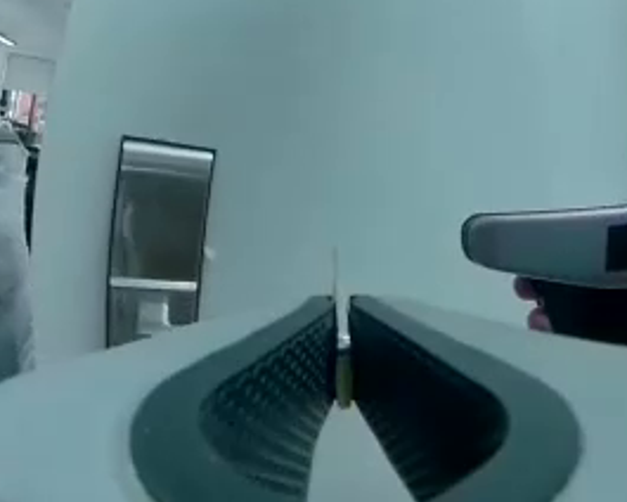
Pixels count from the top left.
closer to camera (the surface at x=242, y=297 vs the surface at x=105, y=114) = surface at x=105, y=114
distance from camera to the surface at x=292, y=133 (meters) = 0.280
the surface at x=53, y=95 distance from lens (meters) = 0.207
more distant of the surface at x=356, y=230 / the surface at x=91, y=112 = surface at x=356, y=230
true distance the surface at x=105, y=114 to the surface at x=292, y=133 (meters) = 0.146
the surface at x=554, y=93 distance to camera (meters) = 0.392
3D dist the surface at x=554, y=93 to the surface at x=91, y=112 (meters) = 0.533
